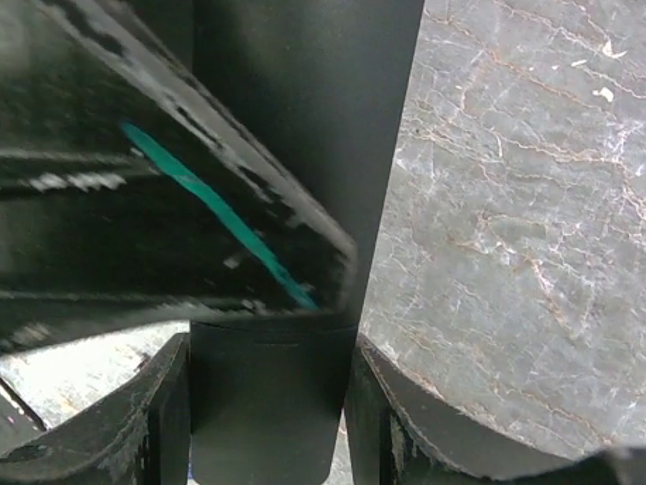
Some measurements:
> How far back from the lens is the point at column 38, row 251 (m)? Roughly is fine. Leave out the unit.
0.07
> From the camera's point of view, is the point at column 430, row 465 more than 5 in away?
no
